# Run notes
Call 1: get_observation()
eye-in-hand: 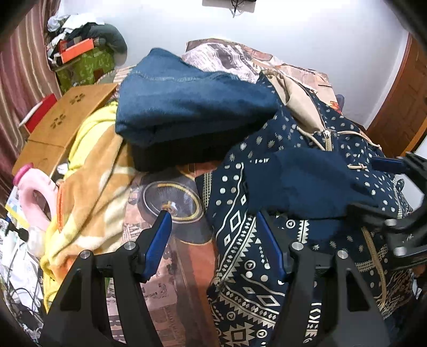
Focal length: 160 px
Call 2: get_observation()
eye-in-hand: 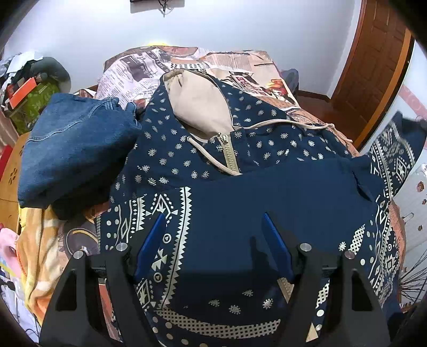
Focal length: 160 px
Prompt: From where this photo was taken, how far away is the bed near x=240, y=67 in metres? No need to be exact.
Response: 0.57

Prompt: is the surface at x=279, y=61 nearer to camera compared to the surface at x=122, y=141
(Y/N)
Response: N

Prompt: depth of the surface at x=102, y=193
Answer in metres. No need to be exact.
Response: 0.23

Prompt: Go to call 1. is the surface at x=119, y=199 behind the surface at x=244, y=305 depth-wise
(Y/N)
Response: Y

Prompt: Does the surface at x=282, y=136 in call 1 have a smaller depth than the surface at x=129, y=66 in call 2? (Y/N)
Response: Y

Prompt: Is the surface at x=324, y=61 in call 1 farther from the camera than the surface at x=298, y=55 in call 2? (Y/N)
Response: N

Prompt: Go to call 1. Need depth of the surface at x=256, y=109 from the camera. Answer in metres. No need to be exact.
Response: 0.21

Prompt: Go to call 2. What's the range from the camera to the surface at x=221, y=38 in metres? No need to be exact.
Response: 1.03

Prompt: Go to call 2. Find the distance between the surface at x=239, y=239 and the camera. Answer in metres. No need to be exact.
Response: 0.17

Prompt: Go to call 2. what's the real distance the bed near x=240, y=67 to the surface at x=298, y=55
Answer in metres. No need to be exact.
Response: 1.27

